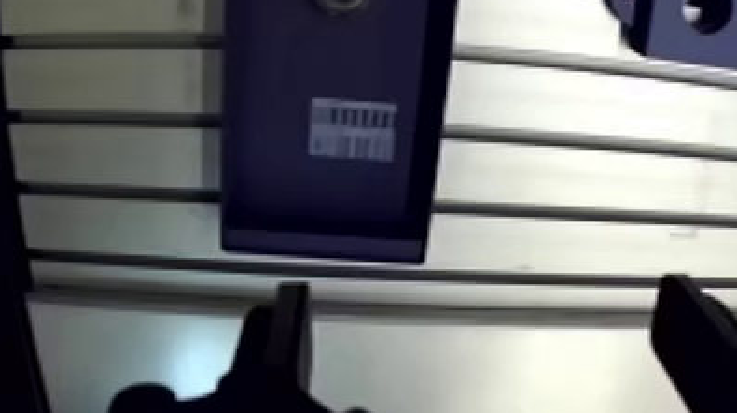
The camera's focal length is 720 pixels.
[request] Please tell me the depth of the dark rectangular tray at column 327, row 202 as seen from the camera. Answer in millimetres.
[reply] Close to 445 millimetres.
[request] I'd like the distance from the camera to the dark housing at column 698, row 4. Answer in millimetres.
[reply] Estimated at 402 millimetres.
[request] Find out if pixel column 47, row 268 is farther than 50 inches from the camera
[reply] no
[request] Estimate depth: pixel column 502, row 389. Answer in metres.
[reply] 0.508 metres, roughly.
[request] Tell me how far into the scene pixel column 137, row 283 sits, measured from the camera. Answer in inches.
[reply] I'd say 18.7 inches.
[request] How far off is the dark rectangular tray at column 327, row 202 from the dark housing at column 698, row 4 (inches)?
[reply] roughly 10.5 inches
